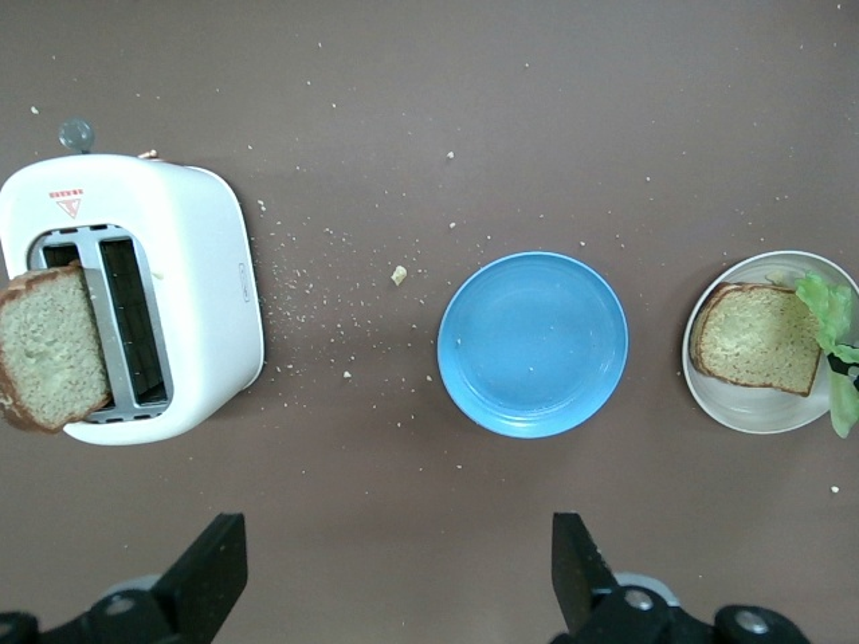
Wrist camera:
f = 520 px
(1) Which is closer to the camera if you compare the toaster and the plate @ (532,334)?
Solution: the toaster
